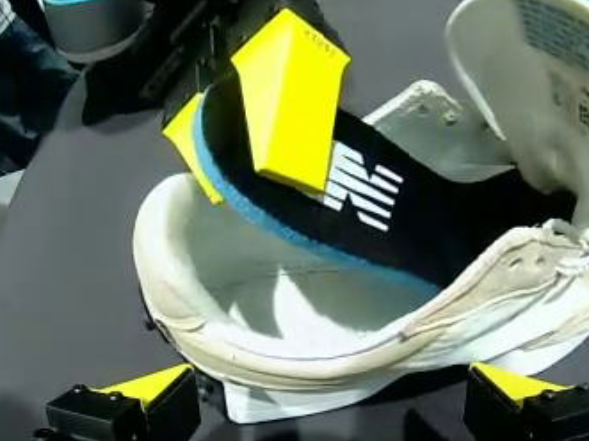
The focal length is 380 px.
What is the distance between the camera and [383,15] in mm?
406

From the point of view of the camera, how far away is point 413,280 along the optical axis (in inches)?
4.75

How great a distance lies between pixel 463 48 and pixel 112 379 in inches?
9.69

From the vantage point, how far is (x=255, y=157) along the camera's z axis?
82mm

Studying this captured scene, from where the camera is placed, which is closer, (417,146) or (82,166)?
(417,146)

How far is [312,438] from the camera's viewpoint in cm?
16.7

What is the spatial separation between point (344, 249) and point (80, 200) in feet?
0.898

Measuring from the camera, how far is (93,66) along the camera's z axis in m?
0.442

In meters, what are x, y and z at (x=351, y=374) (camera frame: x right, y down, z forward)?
(0.018, 0.050, 0.115)

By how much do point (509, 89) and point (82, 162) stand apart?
347mm

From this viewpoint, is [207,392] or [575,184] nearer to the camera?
[575,184]

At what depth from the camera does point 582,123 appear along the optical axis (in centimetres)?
8.6

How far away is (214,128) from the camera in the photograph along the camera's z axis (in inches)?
3.61

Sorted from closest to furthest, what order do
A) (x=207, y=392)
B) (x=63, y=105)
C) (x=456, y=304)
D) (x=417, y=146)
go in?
(x=456, y=304)
(x=417, y=146)
(x=207, y=392)
(x=63, y=105)

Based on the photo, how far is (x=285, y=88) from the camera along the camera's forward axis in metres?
0.084

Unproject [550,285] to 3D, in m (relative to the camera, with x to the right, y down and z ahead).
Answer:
(0.096, 0.024, 0.117)

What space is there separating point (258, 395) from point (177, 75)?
0.143 metres
